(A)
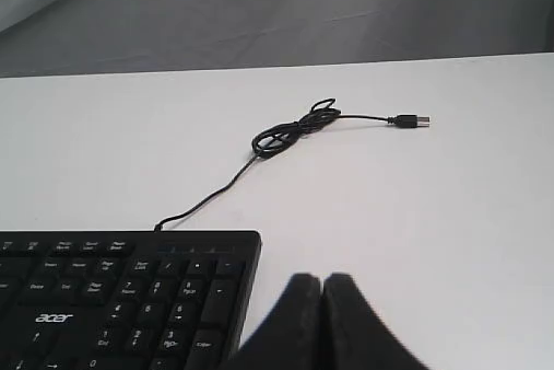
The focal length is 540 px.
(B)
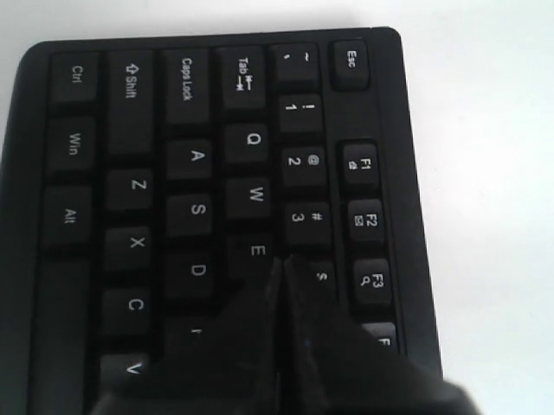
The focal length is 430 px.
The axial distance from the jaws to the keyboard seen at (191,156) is 3.7 cm.
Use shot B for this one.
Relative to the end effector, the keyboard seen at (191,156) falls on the left.
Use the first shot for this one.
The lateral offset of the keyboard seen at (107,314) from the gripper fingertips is 11.9 cm left.
